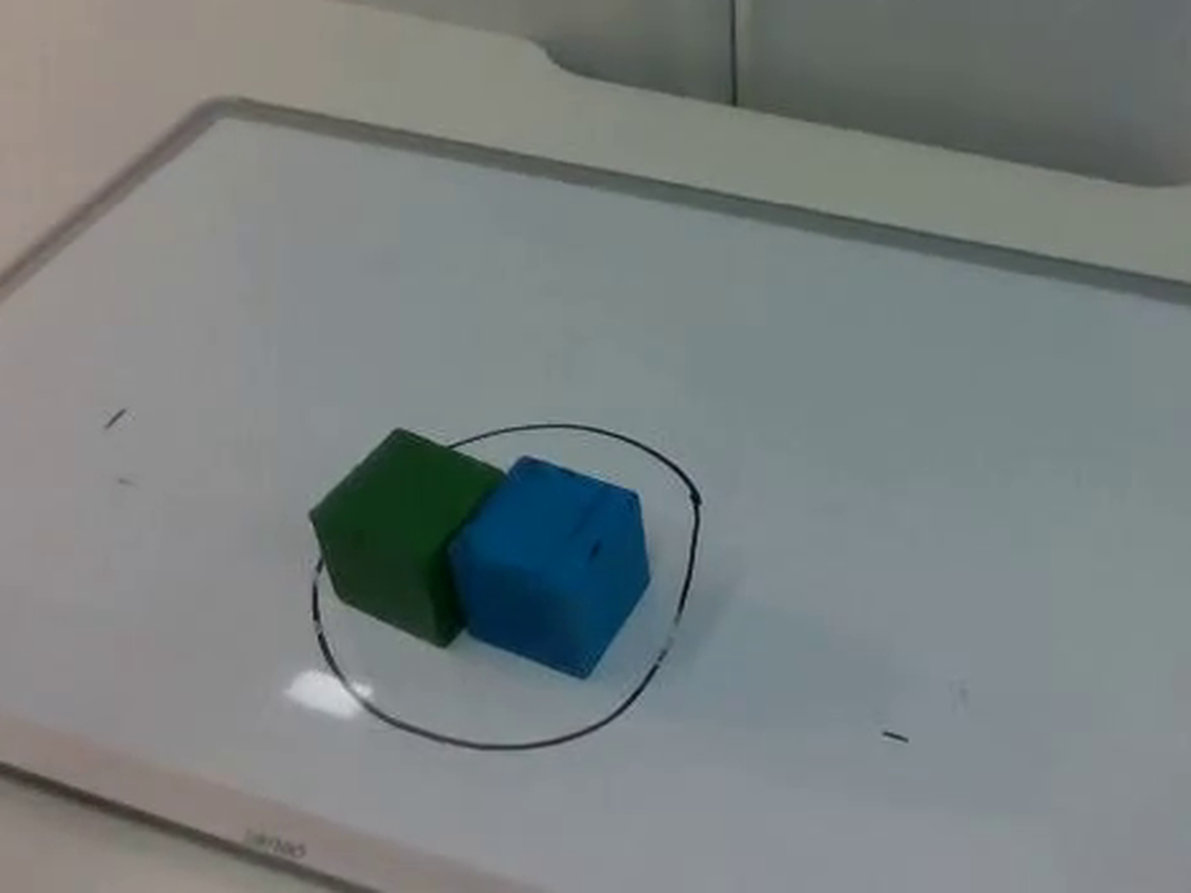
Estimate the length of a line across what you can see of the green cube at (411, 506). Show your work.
Physical size ~ 6.7 cm
Edges: (368, 613), (438, 444)
Size in pixels = sqrt((438 - 368)**2 + (613 - 444)**2) = 183 px
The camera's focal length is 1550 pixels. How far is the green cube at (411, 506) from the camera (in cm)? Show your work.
Depth = focal length * physical size / size in pixels = 1550 * 6.7 / 183 = 56.7 cm
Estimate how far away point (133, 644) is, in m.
0.572
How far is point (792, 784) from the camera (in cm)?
52.0
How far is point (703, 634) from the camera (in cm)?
56.8
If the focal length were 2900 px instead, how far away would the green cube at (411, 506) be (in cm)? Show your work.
Depth = focal length * physical size / size in pixels = 2900 * 6.7 / 183 = 106.2 cm
